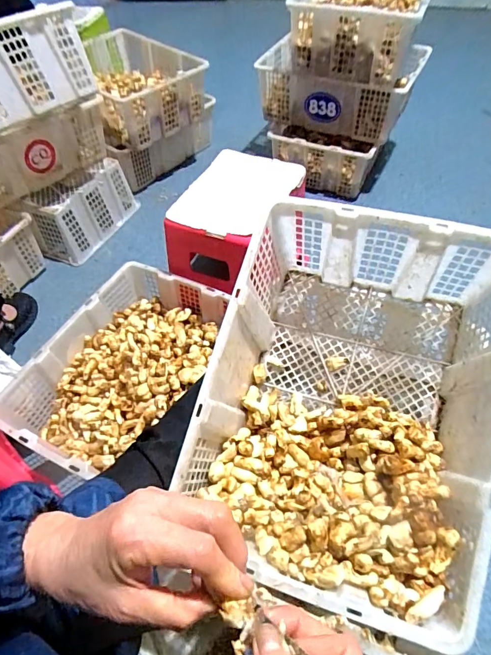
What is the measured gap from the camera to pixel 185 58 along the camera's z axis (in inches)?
47.42

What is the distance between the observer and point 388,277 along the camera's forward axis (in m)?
0.623

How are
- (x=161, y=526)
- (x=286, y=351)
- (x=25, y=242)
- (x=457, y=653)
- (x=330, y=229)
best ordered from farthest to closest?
(x=25, y=242) > (x=286, y=351) > (x=330, y=229) > (x=457, y=653) > (x=161, y=526)

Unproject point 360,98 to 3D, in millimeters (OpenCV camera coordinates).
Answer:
(313, -619, 1135)

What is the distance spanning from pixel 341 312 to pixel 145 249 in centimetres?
76.7

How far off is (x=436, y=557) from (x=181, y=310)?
720 millimetres

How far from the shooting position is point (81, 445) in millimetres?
804

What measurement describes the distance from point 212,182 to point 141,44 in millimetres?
693

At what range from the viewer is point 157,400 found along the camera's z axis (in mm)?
804

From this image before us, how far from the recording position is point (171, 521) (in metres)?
0.213

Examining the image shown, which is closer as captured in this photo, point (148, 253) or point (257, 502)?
point (257, 502)

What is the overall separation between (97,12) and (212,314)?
1244mm

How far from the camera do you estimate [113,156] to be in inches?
48.05

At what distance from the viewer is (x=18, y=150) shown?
38.75 inches

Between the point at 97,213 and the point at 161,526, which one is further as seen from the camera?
the point at 97,213

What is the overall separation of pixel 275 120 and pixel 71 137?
631mm

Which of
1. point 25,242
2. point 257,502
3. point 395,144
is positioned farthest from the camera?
point 395,144

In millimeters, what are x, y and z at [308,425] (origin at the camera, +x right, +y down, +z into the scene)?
(96, 154, 593)

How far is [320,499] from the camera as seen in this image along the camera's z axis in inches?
18.87

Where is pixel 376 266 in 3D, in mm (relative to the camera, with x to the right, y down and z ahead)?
(200, -90, 610)

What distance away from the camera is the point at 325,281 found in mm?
666

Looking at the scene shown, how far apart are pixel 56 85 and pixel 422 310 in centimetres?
87.3

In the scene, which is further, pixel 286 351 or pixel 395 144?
pixel 395 144
